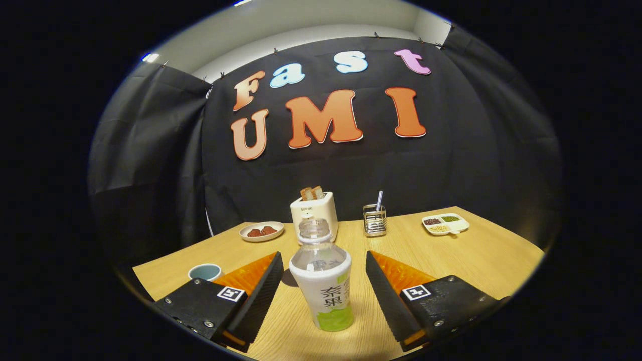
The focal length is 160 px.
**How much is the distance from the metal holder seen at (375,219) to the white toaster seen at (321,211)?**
16.9 cm

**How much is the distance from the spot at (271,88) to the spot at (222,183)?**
69.8 cm

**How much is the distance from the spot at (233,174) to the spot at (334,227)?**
67.3 cm

